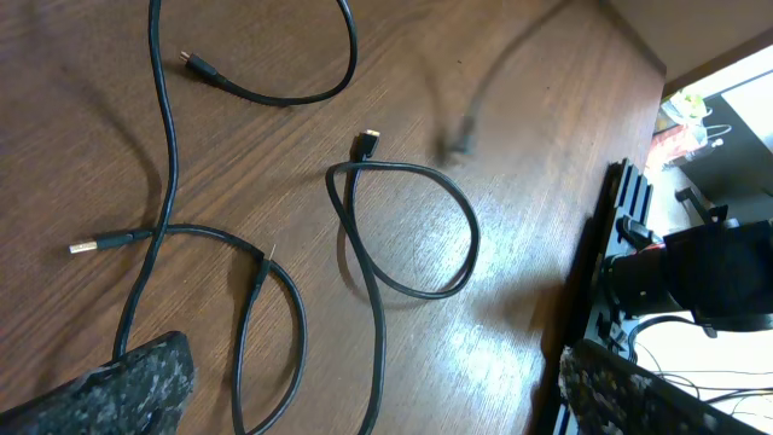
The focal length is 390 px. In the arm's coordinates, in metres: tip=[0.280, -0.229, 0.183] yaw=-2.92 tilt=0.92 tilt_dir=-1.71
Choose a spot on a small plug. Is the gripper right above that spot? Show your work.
Small plug: at (83, 247)
Going straight down, the gripper lands at: (261, 366)
Gap right in the picture: about -0.115 m
Gap up in the picture: about 0.065 m
Picture right, in the arm's axes = (cos(yaw), sin(yaw)) = (cos(-2.92), sin(-2.92)) = (-0.976, -0.220)
Picture up, in the arm's axes = (-sin(yaw), cos(yaw)) = (0.220, -0.976)
Move = gap right * picture right + gap up * picture up = -0.115 * (-0.976, -0.220) + 0.065 * (0.220, -0.976) = (0.127, -0.038) m
Target = tip + move = (0.280, -0.229) + (0.127, -0.038) = (0.407, -0.267) m
Length of the move = sqrt(0.127^2 + (-0.038)^2) = 0.133 m
Lined up (within 0.02 m)? 0.133 >= 0.02, so no
